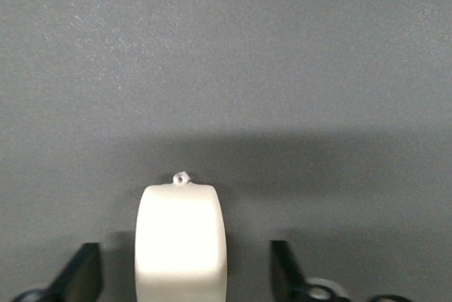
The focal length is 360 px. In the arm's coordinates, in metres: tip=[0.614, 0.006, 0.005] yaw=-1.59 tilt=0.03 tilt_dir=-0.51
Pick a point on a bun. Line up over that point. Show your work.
Bun: pixel (181, 255)
Spot straight below the gripper: (187, 270)
Gap right in the picture ≈ 0.000 m
Gap up in the picture ≈ 0.020 m
Picture right, in the arm's axes = (cos(yaw), sin(yaw)) = (cos(-1.59), sin(-1.59)) = (-0.019, -1.000)
Picture up, in the arm's axes = (-sin(yaw), cos(yaw)) = (1.000, -0.019)
Move = gap right · picture right + gap up · picture up = 0.000 · (-0.019, -1.000) + 0.020 · (1.000, -0.019) = (0.020, 0.000) m
Goal = tip + move = (0.614, 0.006) + (0.020, 0.000) = (0.634, 0.006) m
Length of the move = √(0.020² + 0.000²) = 0.02000 m
Already lined up (within 0.02 m)? 0.02000 ≥ 0.02, so no
